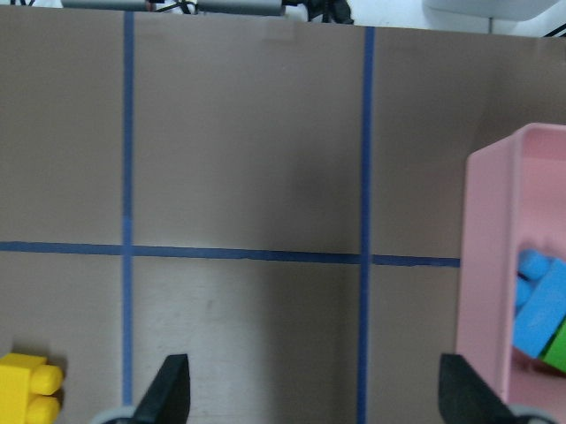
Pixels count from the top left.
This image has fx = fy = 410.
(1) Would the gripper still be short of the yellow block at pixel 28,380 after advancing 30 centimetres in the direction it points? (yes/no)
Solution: No
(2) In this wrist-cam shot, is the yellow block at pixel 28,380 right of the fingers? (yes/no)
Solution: No
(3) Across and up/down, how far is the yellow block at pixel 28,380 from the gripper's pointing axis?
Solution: Left 25.3 centimetres, down 12.2 centimetres
